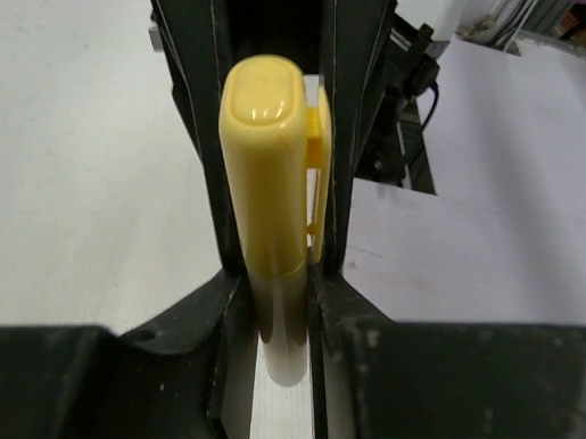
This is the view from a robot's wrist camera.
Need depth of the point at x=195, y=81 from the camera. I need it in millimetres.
From where the picture was taken, the point at x=195, y=81 is about 102 mm away.
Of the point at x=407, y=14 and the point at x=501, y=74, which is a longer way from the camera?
When the point at x=407, y=14 and the point at x=501, y=74 are compared by camera distance, the farther is the point at x=501, y=74.
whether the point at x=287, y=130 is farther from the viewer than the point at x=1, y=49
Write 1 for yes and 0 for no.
0
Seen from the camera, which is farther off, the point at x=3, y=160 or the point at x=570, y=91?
Comparing the point at x=3, y=160 with the point at x=570, y=91, the object at greater depth is the point at x=570, y=91.
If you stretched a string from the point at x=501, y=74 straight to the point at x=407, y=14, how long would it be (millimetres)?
Measured in 3D, the distance from the point at x=501, y=74 to the point at x=407, y=14 is 378 mm.
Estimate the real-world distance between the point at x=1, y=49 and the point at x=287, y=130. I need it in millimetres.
The distance from the point at x=1, y=49 to the point at x=287, y=130 is 539 mm.
